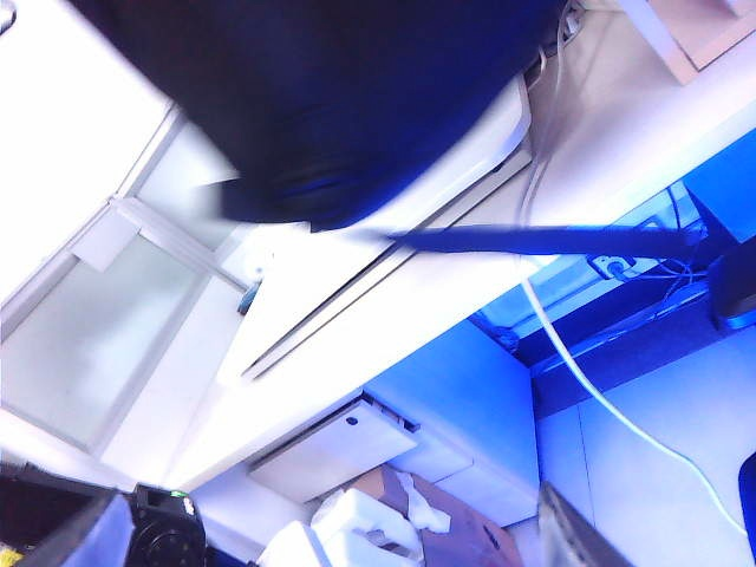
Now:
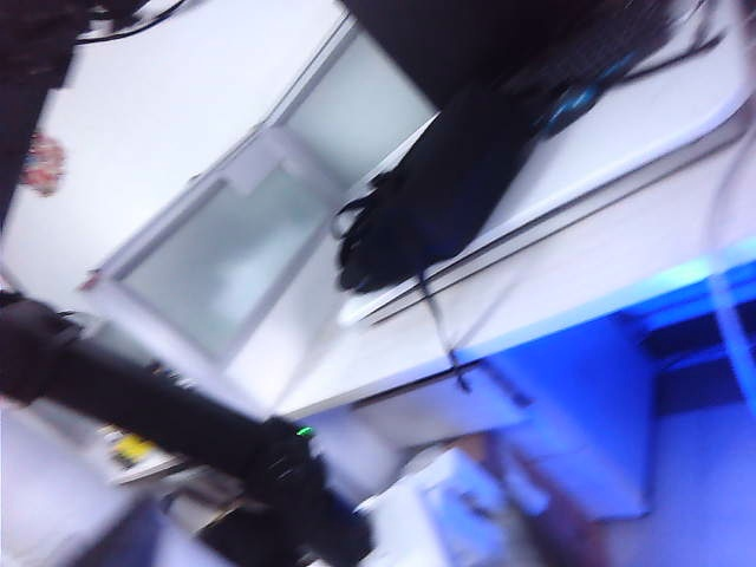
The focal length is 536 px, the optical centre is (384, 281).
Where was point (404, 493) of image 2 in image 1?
[292, 535]
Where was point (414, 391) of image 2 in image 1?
[306, 439]
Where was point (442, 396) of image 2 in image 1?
[333, 439]
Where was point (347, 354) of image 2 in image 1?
[231, 415]
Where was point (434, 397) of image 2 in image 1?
[326, 441]
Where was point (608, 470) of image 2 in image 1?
[500, 478]
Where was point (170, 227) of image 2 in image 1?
[19, 314]
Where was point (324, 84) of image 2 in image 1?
[173, 150]
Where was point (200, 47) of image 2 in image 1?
[35, 126]
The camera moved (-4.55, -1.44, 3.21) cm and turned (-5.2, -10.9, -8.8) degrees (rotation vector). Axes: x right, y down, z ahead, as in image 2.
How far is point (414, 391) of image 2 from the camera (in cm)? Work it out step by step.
Match in image 1: (306, 439)
Lens distortion: small
With the camera's turn undone = (306, 439) rotated by (5.2, 10.9, 8.8) degrees = (390, 380)
Disparity in x = 390 − 414 = -24 px
Pixels from centre = 390 − 384 = 6 px
Depth = (focal length × move right − pixels from centre × move ahead) / disparity = (536 × (-4.55) − 6 × 3.21) / (-24) = (-2438.8 − 19.26) / (-24) = -2458.06 / (-24) = 102.4 cm
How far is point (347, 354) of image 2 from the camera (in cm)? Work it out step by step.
Match in image 1: (231, 415)
Lens distortion: small
With the camera's turn undone = (231, 415) rotated by (5.2, 10.9, 8.8) degrees = (324, 344)
Disparity in x = 324 − 347 = -23 px
Pixels from centre = 324 − 384 = -60 px
Depth = (focal length × move right − pixels from centre × move ahead) / disparity = (536 × (-4.55) − (-60) × 3.21) / (-23) = (-2438.8 − (-192.6)) / (-23) = -2246.2 / (-23) = 97.7 cm
